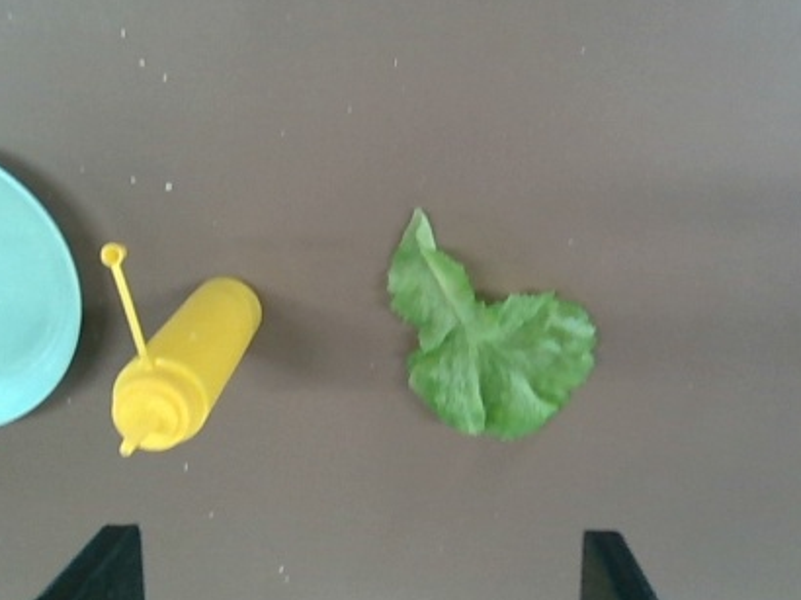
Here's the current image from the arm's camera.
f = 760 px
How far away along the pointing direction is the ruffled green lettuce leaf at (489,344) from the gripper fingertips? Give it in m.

0.335 m

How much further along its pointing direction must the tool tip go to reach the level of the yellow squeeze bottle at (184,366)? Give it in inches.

8.3 in

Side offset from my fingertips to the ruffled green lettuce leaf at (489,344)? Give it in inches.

right by 2.4 in

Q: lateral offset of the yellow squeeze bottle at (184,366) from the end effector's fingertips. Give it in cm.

left by 10.3 cm

